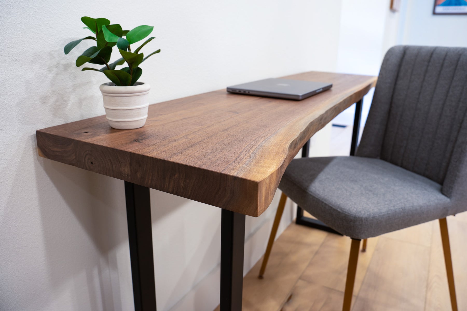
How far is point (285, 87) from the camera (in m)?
1.03
